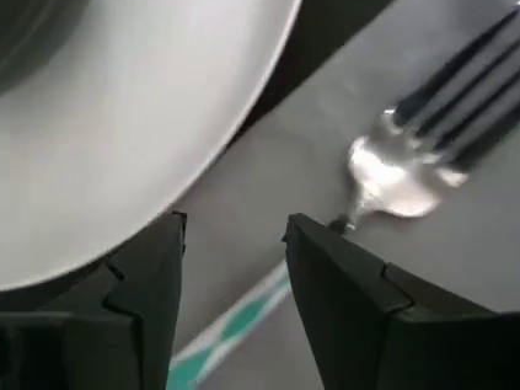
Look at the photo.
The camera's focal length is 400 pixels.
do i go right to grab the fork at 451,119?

Yes

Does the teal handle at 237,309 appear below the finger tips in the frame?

Yes

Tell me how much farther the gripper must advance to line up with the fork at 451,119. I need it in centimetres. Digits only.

2

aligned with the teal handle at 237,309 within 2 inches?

Yes

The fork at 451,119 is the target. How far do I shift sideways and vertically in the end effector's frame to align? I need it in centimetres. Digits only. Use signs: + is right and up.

6, 3

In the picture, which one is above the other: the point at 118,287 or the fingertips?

The fingertips

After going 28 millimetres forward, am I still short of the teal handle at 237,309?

No

